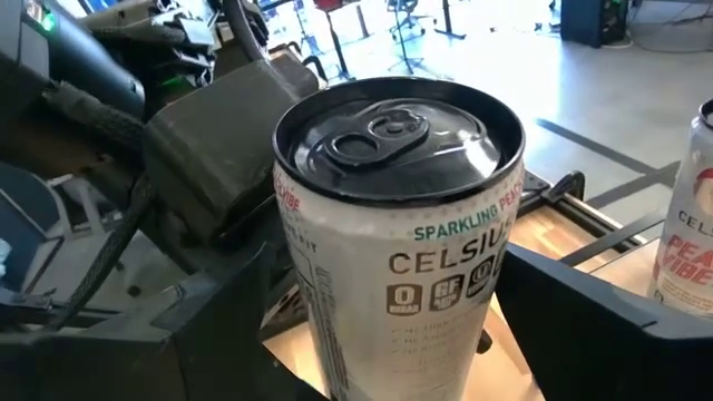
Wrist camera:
Straight-line distance, gripper fingertips to the lid located at 407,140, in cm? Answer in JSON.
Answer:
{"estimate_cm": 4.2}
How far is the can located at 399,172 from where the picture was taken, in cm? Answer in JSON.
Answer:
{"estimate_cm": 7.5}
up or down, tool frame, gripper line to the can located at 399,172, how far
Answer in cm. Answer in JSON. Count down as positive.
Answer:
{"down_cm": -3.5}
